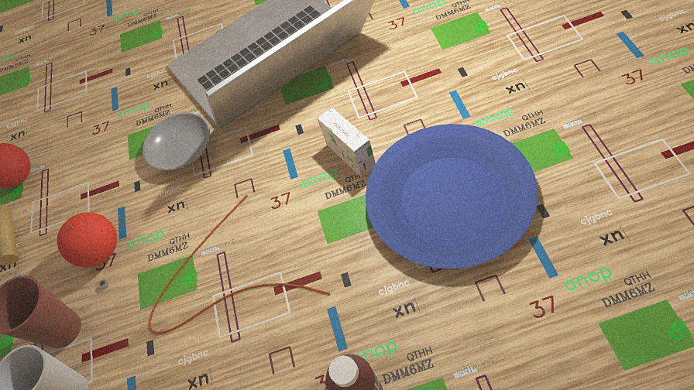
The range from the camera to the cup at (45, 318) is 74.2 centimeters.
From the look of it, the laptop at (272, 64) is 84.2 centimeters from the camera.
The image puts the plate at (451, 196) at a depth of 81.3 centimeters.
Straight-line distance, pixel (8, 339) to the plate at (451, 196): 69.4 centimeters.
